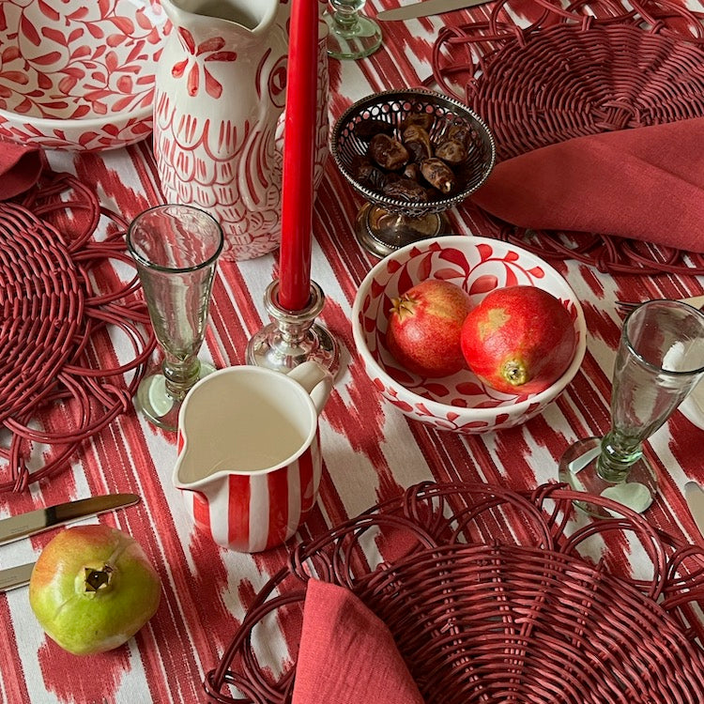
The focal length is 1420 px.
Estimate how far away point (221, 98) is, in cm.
96.0
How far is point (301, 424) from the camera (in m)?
0.918
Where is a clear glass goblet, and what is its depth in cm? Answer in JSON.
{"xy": [174, 300], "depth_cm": 90.5}
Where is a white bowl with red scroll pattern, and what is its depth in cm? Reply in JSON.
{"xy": [476, 280], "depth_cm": 105.1}
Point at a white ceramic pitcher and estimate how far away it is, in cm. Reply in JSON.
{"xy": [252, 453], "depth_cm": 93.2}
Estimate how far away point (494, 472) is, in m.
0.986
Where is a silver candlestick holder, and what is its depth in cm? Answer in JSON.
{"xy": [293, 335], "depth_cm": 98.0}
